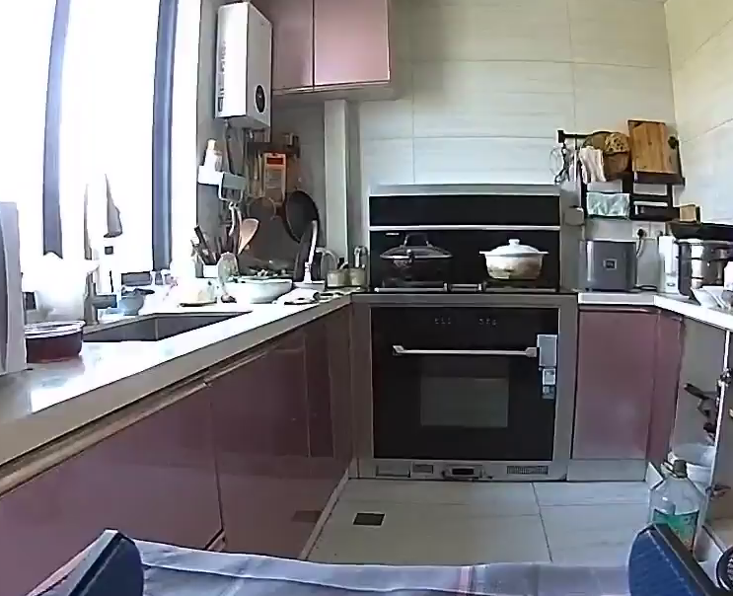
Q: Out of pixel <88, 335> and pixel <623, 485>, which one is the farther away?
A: Pixel <623, 485>.
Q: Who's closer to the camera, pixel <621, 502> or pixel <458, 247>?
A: Pixel <621, 502>.
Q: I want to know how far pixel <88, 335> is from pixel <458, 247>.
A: Around 1.73 metres.
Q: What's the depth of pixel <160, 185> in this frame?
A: Around 2.31 metres.
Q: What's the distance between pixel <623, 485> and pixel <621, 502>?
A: Around 0.17 metres.
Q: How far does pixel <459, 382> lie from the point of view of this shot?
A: Around 2.40 metres.
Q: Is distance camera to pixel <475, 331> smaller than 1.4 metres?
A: No.
